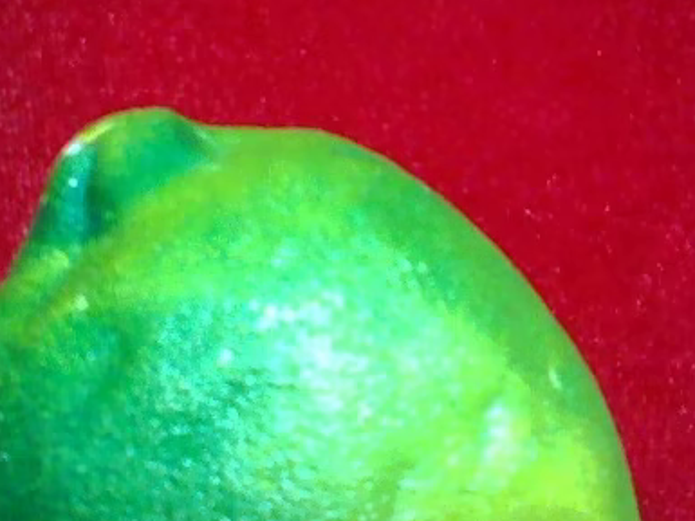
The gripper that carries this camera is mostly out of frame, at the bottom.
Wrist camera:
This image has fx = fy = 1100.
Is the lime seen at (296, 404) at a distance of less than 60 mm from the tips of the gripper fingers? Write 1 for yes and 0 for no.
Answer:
1
